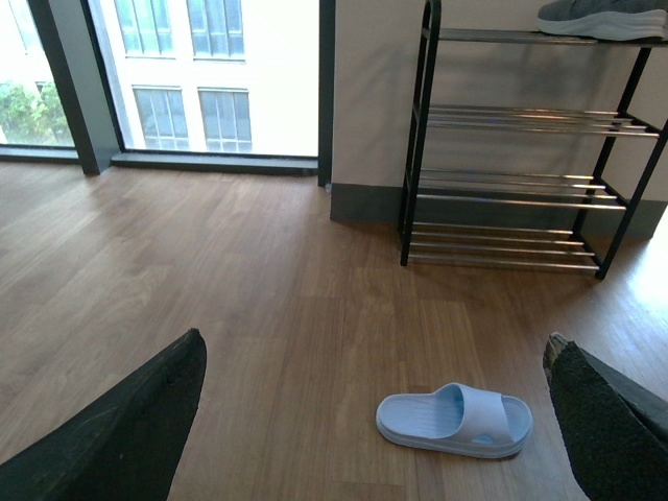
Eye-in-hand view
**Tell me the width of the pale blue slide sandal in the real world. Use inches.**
Looks like 4.0 inches.

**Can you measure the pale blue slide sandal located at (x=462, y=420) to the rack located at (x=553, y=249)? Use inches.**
It's about 27.0 inches.

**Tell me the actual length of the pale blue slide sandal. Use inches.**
Probably 8.9 inches.

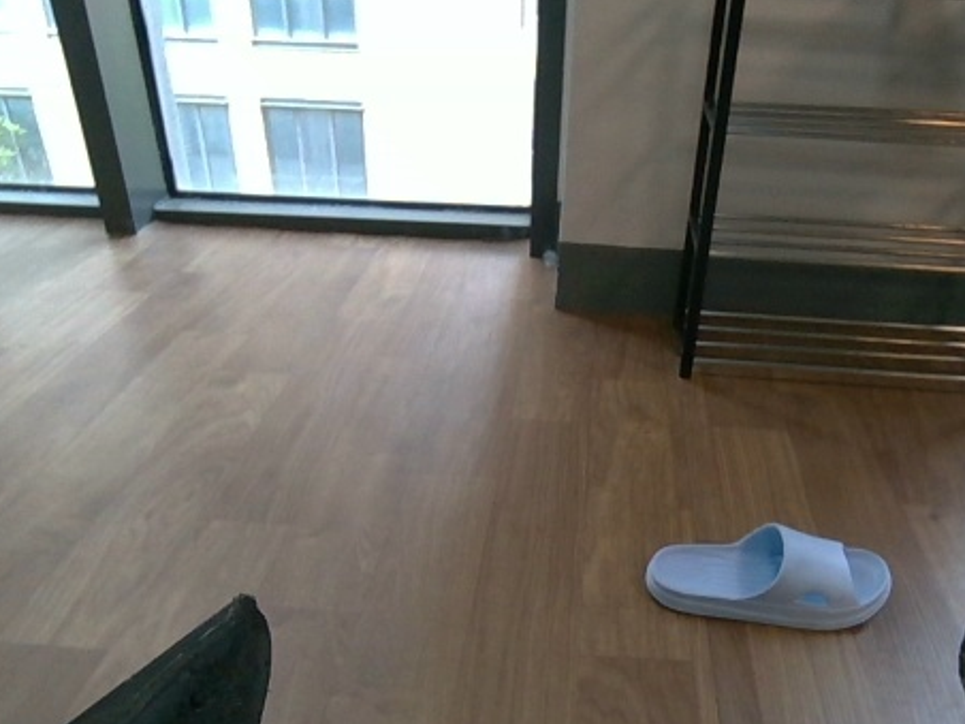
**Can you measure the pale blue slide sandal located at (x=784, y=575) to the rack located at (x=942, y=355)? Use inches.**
It's about 27.5 inches.

